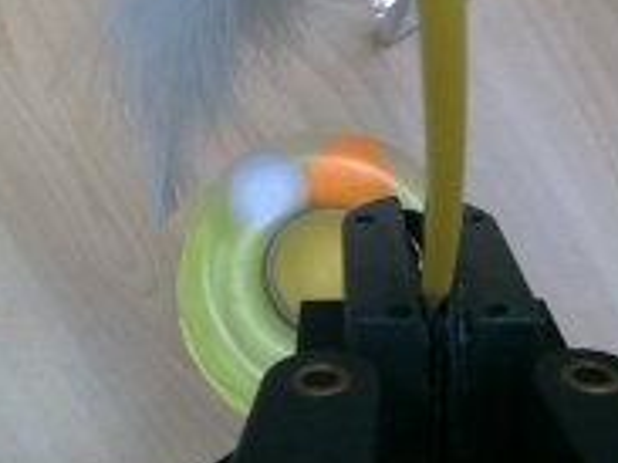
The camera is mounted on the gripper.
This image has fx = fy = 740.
Q: Of the point at (481, 82) and the point at (457, 370), which sits deeper in the scene?
A: the point at (481, 82)
B: the point at (457, 370)
A: A: the point at (481, 82)
Q: How far is the point at (359, 434) from me, looking through this camera?
A: 245 millimetres
B: 158 millimetres
C: 65 millimetres
D: 102 millimetres
A: C: 65 millimetres
Q: What's the range from the camera to the point at (599, 170)?
A: 160 millimetres
B: 347 millimetres
A: B: 347 millimetres
Q: The point at (75, 461) vs the point at (508, 336): is the first one farther from the camera?
A: Yes
B: No
A: A: Yes
Q: In this picture, how far from the camera is the point at (481, 35)?
A: 341 millimetres
B: 738 millimetres
C: 158 millimetres
D: 1598 millimetres
A: A: 341 millimetres
